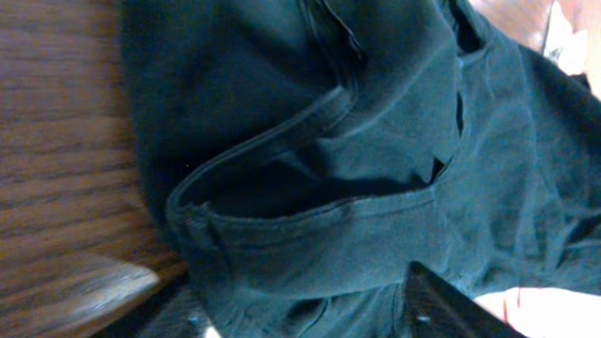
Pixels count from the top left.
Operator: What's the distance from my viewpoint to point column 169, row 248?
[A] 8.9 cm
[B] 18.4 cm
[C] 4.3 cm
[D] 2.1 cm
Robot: A
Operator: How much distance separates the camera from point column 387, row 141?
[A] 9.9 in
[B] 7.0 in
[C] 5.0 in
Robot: C
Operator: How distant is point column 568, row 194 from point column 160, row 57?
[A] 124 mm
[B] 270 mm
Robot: B
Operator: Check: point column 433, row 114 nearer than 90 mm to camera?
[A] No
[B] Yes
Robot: A
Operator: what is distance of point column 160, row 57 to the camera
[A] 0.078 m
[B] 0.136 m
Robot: A
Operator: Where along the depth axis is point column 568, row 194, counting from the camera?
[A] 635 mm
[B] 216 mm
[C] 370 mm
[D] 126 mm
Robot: B
